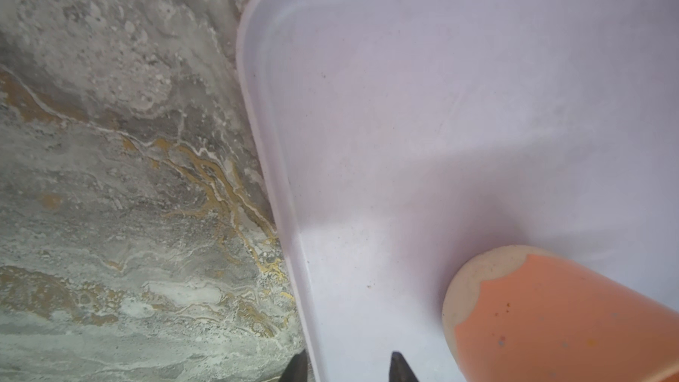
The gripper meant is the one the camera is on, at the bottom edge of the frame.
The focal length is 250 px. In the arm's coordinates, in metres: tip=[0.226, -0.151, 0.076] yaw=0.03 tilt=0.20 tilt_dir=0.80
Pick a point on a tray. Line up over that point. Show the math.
Tray: pixel (457, 127)
Where the gripper would land: (330, 273)
Offset right in the image ≈ 0.072 m
Offset up in the image ≈ 0.079 m
Image right, in the arm's axes = (cos(yaw), sin(yaw)) = (cos(0.03), sin(0.03)) = (1.000, 0.030)
Image up, in the arm's axes = (-sin(yaw), cos(yaw)) = (-0.030, 1.000)
Move = offset right · image right + offset up · image up = 0.072 · (1.000, 0.030) + 0.079 · (-0.030, 1.000) = (0.070, 0.081) m
Goal = tip + move = (0.226, -0.151) + (0.070, 0.081) = (0.296, -0.070) m
Length of the move = √(0.070² + 0.081²) = 0.107 m
Lined up before the move (within 0.02 m)? 0.107 ≥ 0.02, so no
